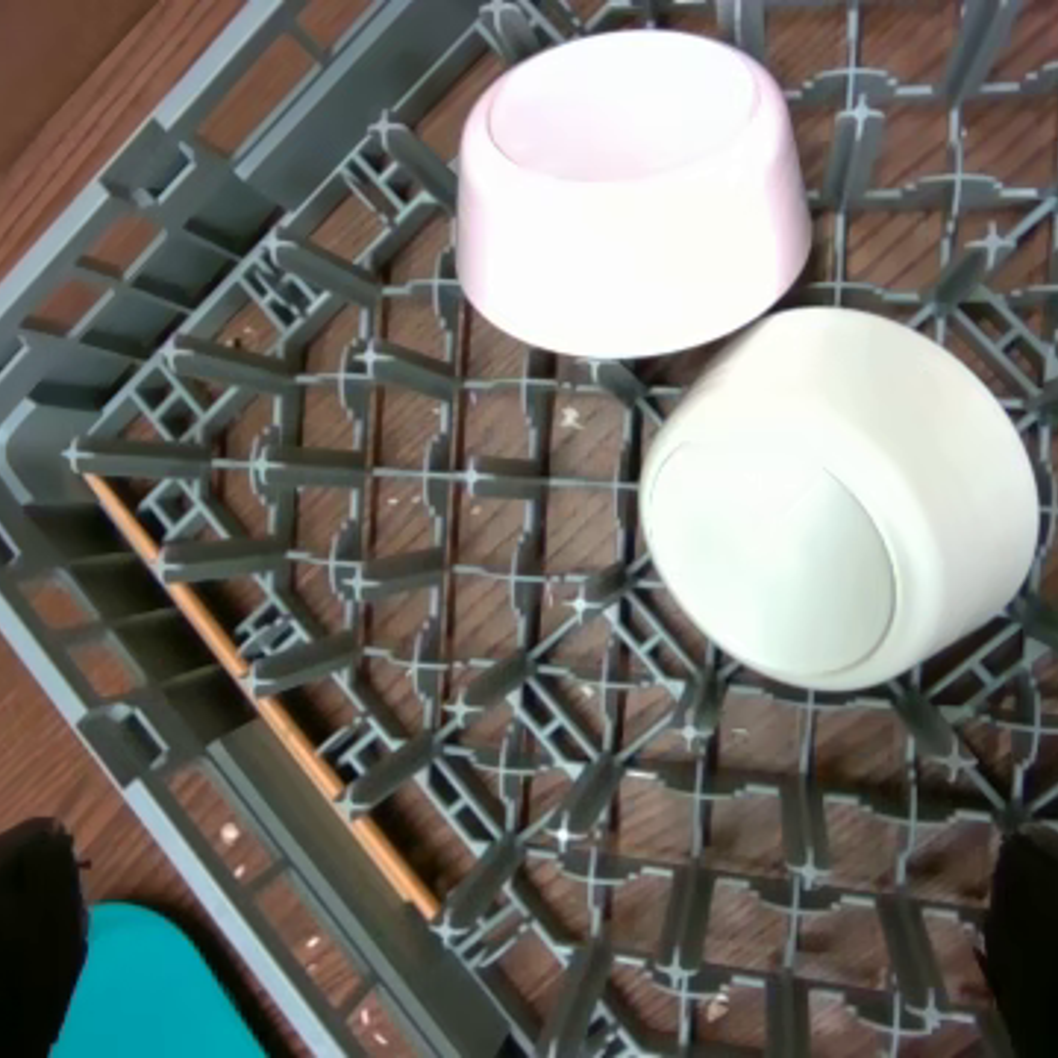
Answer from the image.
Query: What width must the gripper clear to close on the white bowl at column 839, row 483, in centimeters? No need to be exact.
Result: 11 centimeters
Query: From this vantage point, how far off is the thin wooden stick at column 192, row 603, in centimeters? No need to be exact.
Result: 40 centimeters
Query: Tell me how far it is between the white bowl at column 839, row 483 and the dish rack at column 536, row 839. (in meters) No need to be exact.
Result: 0.21 meters
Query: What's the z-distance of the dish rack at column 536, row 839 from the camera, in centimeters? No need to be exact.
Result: 39 centimeters
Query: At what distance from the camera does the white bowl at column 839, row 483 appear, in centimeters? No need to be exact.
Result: 25 centimeters
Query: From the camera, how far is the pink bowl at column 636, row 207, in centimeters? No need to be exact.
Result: 26 centimeters
